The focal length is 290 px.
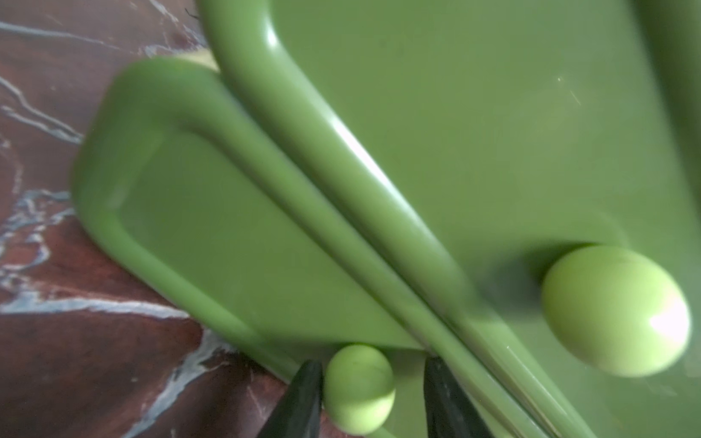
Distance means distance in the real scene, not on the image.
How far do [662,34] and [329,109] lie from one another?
0.178 ft

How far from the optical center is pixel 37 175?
9.7cm

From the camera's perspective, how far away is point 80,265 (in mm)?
95

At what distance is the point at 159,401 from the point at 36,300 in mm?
42

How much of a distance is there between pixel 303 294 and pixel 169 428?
0.06m

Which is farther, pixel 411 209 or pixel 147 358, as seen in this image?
pixel 147 358

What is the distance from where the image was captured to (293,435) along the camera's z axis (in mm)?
67

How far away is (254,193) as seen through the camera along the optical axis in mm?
71

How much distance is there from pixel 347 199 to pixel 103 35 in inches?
6.02

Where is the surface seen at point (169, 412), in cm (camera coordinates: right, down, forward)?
(-5.5, 5.5, 9.4)

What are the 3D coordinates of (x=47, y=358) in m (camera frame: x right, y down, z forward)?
(-0.078, 0.033, 0.082)

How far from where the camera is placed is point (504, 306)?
0.242ft

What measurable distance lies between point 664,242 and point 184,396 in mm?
136

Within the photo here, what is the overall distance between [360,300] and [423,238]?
1.16 inches

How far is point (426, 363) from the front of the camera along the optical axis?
91 mm

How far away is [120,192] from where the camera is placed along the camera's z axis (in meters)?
0.08

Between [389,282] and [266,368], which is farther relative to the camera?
[266,368]

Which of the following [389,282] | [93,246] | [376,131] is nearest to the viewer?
[376,131]

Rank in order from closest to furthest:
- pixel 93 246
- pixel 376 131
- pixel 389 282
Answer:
pixel 376 131 < pixel 389 282 < pixel 93 246

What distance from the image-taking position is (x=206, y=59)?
0.06 metres

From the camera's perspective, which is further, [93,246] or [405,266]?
[93,246]

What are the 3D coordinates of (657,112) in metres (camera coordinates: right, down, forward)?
(0.052, -0.017, 0.044)

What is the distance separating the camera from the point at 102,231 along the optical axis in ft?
0.29
